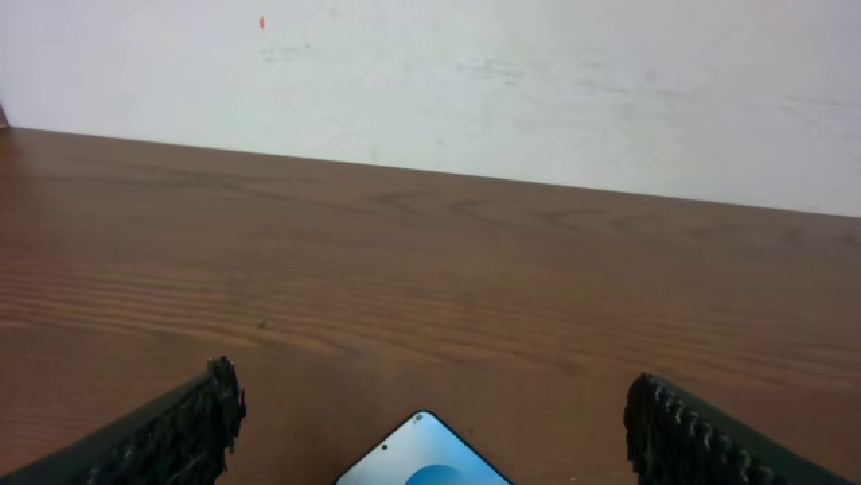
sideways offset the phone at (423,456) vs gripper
left 0.5 centimeters
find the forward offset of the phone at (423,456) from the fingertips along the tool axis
roughly 9.7 centimeters
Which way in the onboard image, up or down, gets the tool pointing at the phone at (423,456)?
down
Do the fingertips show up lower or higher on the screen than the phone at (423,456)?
higher
